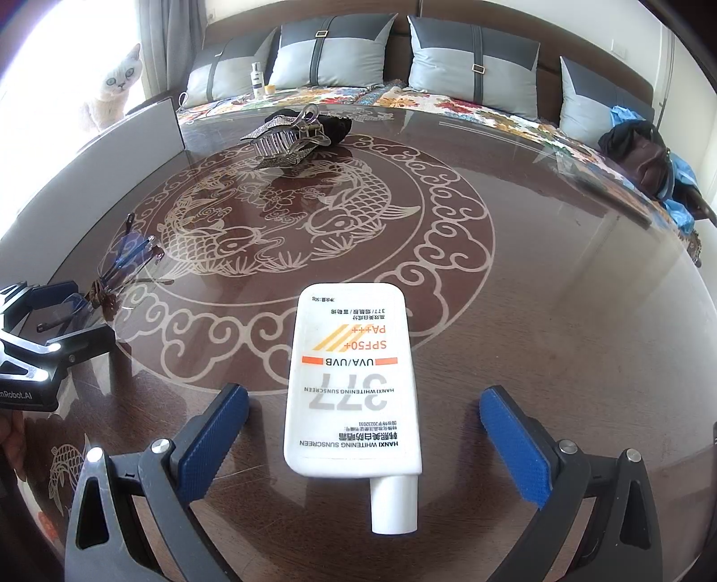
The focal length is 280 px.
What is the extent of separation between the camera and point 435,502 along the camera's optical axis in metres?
0.087

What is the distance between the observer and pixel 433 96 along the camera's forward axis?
31.79 inches

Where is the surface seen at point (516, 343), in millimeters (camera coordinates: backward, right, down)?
(-130, 82, 19)

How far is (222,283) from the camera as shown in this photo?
0.153m

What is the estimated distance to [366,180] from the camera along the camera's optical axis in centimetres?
22.3

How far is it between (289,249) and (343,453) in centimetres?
12.8

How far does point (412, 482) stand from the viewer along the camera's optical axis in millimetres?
79

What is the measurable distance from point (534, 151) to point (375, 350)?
1.422 ft

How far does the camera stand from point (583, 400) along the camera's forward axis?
10.7cm

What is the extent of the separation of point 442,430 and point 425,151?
0.286m

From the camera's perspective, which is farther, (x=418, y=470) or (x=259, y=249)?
(x=259, y=249)

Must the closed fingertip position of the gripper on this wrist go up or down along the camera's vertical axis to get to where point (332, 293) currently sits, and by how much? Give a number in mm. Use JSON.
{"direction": "up", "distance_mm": 43}

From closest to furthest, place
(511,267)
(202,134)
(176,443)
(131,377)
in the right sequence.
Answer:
(176,443), (131,377), (511,267), (202,134)

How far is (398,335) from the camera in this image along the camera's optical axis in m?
0.113

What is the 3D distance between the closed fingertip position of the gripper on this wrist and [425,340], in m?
0.036

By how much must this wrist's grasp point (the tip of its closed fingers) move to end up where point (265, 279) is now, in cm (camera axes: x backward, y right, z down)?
(-2.5, -5.8, -5.3)

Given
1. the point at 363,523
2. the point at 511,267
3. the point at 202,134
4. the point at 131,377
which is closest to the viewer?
the point at 363,523

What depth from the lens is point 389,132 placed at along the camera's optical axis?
0.309 meters

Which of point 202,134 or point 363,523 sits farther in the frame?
point 202,134

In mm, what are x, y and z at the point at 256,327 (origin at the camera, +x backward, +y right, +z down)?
(-136, -55, 10)

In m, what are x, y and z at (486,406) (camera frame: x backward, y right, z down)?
(-0.101, 0.051, 0.041)

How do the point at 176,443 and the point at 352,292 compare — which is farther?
the point at 352,292

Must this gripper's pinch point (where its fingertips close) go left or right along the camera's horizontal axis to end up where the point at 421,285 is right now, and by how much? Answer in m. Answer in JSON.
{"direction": "right", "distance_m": 0.032}

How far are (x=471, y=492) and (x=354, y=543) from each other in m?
0.051

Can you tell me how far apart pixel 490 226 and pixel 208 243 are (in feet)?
0.694

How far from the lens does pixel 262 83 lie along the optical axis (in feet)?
2.614

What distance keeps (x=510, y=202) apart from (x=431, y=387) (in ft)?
0.635
